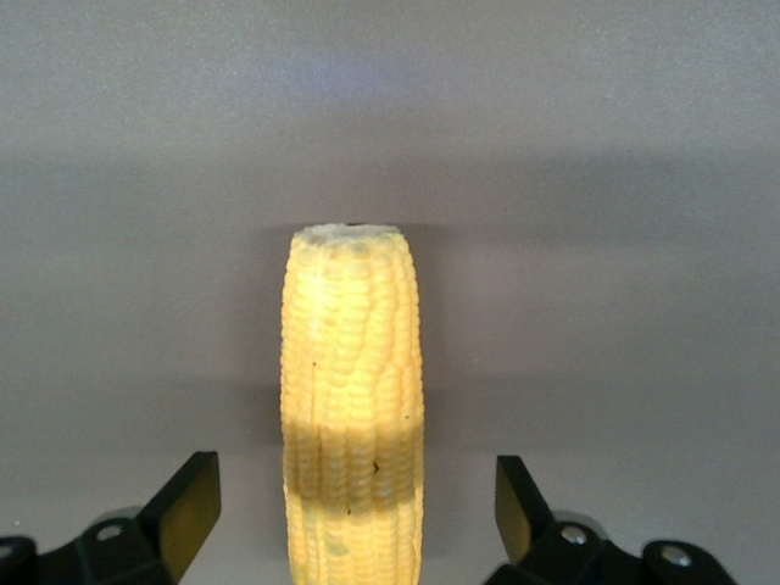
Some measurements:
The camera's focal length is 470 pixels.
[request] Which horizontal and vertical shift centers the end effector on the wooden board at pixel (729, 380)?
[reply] Not found
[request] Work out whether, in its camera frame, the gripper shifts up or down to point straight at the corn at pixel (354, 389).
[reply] Up
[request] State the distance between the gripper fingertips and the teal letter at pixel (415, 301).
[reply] Teal letter not visible
